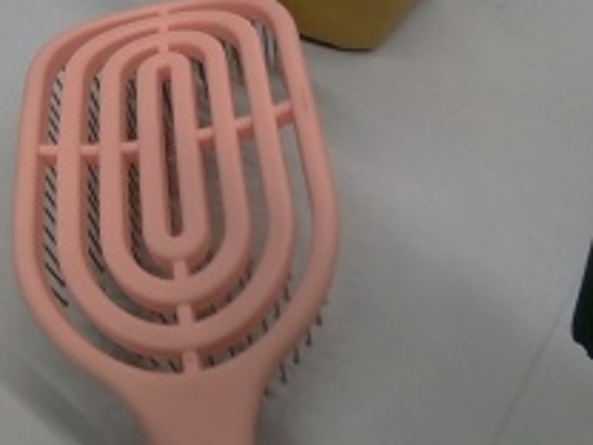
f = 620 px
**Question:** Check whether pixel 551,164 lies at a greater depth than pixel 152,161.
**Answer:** yep

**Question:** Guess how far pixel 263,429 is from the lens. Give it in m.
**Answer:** 0.148 m

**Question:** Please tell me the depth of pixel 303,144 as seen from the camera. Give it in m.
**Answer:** 0.143 m

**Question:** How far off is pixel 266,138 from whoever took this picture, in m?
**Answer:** 0.142 m

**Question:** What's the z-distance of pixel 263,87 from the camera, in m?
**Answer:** 0.148 m

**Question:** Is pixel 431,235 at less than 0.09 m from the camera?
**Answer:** nope

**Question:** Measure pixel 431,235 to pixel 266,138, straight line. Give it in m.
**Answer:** 0.063 m

